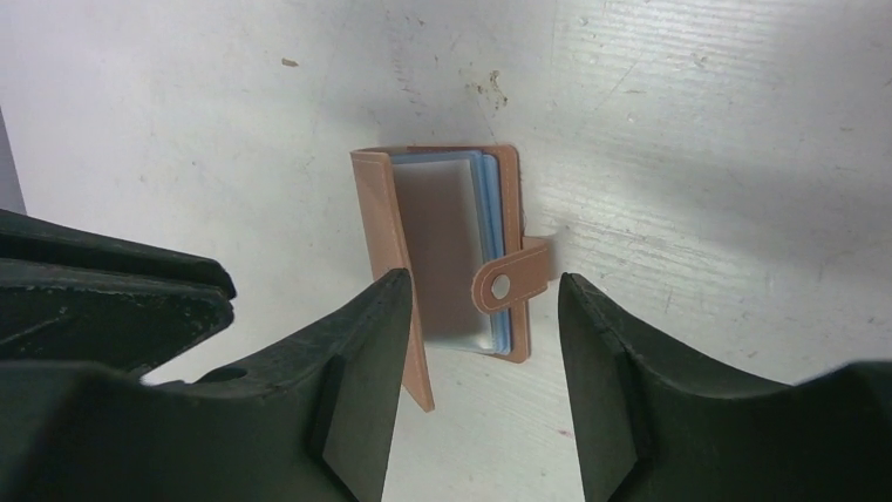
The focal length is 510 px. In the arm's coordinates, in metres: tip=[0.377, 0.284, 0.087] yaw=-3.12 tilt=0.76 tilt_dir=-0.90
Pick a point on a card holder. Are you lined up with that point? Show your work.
Card holder: at (512, 278)
Spot straight below the gripper: (576, 217)
Offset right in the image ≈ -0.020 m
Offset up in the image ≈ -0.025 m
Image right, in the arm's axes = (cos(yaw), sin(yaw)) = (cos(-3.12), sin(-3.12)) = (-1.000, -0.022)
Image up, in the arm's axes = (-sin(yaw), cos(yaw)) = (0.022, -1.000)
Move = offset right × image right + offset up × image up = -0.020 × (-1.000, -0.022) + (-0.025) × (0.022, -1.000) = (0.019, 0.025) m
Target = tip + move = (0.377, 0.284) + (0.019, 0.025) = (0.396, 0.309) m
Distance to move = √(0.019² + 0.025²) = 0.031 m
Lined up (within 0.02 m)? 0.031 ≥ 0.02, so no
